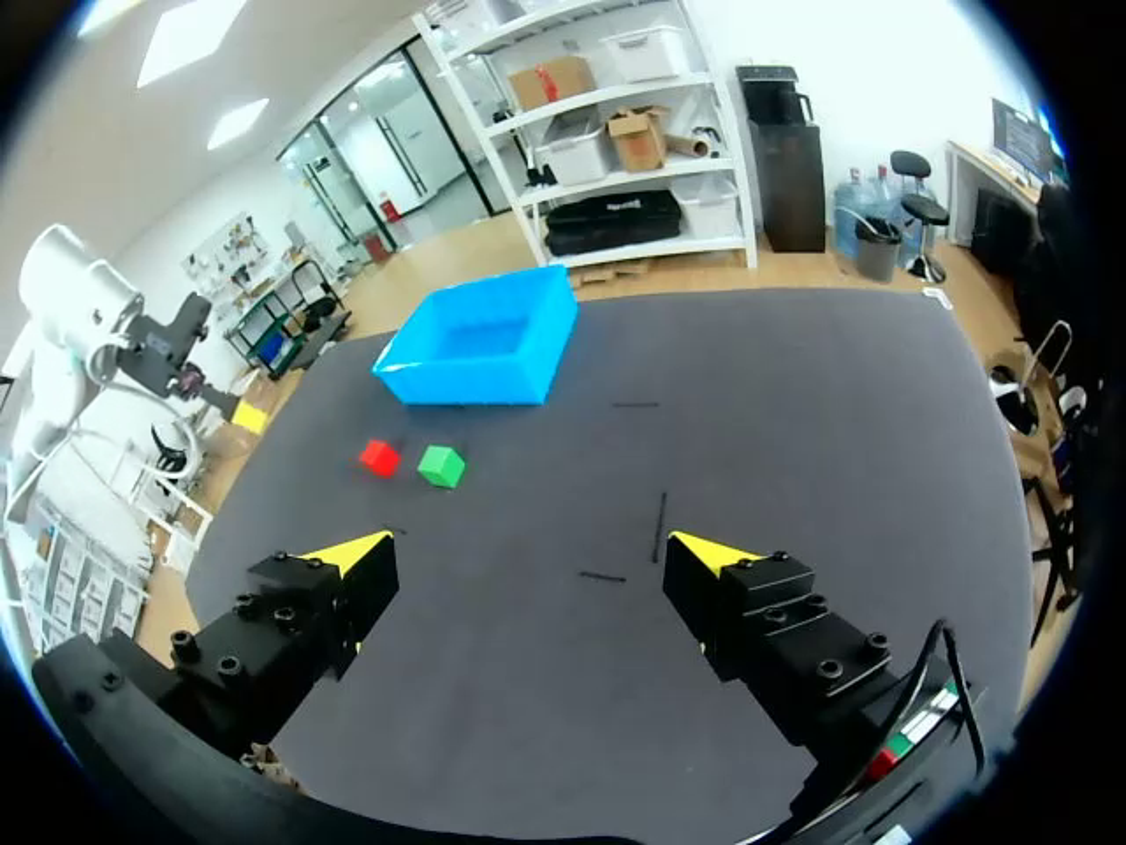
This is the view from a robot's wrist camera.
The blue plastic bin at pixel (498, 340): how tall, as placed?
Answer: about 7.3 centimetres
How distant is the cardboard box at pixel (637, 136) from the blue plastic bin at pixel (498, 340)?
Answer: about 131.9 centimetres
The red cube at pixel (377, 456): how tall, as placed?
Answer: about 2.8 centimetres
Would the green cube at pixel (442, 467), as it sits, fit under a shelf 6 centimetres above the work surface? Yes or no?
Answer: yes
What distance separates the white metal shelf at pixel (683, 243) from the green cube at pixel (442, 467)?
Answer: about 169.9 centimetres
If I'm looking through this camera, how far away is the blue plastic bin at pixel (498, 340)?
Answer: about 50.2 centimetres
